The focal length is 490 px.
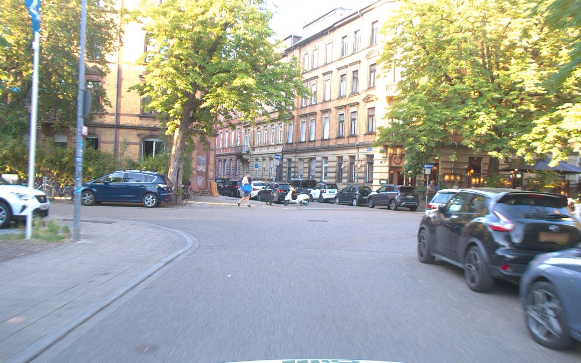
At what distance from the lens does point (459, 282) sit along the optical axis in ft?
25.6

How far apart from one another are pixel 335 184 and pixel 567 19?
35716 mm

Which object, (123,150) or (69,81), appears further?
(123,150)

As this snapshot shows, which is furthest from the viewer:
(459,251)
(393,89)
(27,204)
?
(393,89)

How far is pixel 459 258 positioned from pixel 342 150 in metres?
35.7

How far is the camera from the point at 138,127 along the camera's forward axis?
3483 cm

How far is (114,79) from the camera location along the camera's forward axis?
34.9 metres

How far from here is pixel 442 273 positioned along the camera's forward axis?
341 inches

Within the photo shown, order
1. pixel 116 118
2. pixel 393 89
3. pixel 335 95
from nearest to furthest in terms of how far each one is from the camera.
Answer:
pixel 116 118 → pixel 393 89 → pixel 335 95

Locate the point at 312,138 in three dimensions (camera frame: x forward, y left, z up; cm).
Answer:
(4928, -177, 387)

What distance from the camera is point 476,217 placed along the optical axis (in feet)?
24.8

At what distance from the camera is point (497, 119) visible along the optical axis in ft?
85.8

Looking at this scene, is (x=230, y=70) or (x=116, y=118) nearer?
(x=230, y=70)

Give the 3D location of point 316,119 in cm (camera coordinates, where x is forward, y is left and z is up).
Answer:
(4853, -206, 565)

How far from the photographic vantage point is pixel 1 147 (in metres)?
24.5

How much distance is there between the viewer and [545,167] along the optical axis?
30308 mm

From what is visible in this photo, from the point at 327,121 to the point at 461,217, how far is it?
3878 centimetres

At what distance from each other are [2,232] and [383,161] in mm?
30345

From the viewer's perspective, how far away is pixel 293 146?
5238 cm

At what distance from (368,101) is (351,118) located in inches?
126

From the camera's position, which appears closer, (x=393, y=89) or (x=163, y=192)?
(x=163, y=192)

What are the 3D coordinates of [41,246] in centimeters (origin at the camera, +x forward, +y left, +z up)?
(946, 491, -125)

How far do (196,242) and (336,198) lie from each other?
26807 millimetres
